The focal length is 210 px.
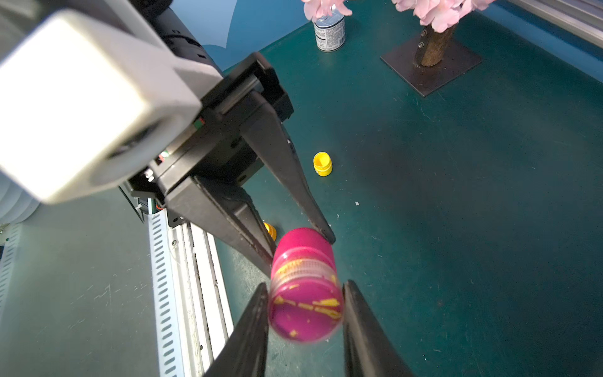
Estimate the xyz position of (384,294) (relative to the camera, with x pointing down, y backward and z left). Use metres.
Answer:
(0.160, -0.308, -0.121)

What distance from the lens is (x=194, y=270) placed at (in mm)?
386

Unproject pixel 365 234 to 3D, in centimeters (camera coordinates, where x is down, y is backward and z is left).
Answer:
(8.8, -34.6, -10.4)

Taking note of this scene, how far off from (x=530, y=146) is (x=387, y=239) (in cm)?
27.7

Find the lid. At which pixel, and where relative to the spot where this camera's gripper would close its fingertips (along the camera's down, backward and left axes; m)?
(306, 307), offset (-0.003, 0.012, -0.001)

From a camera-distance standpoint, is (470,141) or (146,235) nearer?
(470,141)

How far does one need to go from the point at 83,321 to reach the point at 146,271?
134mm

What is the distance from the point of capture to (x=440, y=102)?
1.354ft

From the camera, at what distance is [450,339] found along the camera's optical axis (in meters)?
0.27

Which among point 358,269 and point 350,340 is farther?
point 358,269

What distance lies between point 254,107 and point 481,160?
405 mm

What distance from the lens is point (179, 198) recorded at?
107 mm

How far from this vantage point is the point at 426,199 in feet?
1.14

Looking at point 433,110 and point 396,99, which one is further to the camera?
point 396,99

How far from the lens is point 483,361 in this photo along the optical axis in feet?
0.85

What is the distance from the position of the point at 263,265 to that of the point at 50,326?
1.904ft

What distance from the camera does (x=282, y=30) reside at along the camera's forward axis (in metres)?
0.60

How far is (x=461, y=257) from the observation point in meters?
0.31
